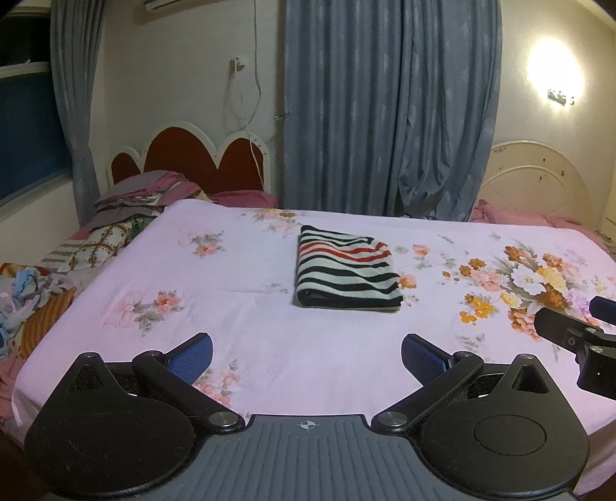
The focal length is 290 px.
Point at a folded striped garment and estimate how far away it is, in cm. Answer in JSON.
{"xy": [347, 270], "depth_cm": 61.1}
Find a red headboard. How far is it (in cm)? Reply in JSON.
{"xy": [185, 158], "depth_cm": 181.1}
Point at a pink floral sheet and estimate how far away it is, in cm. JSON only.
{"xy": [239, 301], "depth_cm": 58.1}
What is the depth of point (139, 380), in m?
0.082
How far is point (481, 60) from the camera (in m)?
1.292
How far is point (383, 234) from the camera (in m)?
0.862
